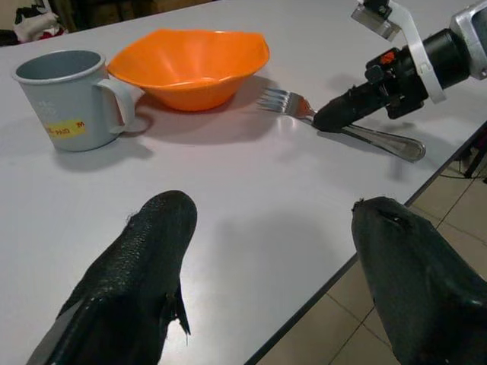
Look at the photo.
What's the real length of the mug, longest dimension?
A. 21.6 cm B. 5.0 cm C. 10.4 cm
C
Estimate the mug's real width, not how big it looks in the image.
A. 2.0 cm B. 3.0 cm C. 7.1 cm D. 4.6 cm
C
I'd like the distance from the camera to the mug.
A. 26.3 cm B. 84.5 cm C. 38.8 cm D. 57.3 cm
A
